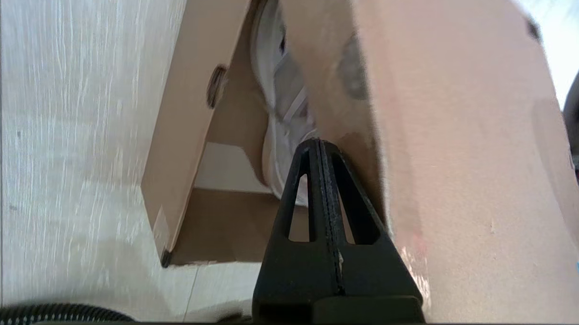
Question: Where along the depth axis is the spot at (47, 313), counting from the camera? [centimeters]
Answer: 31.8 centimetres

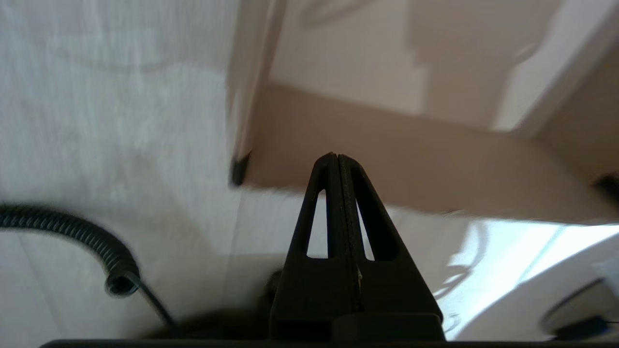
Question: Where along the depth axis is the spot at (222, 16), counting from the camera? [centimeters]
Answer: 20.7 centimetres

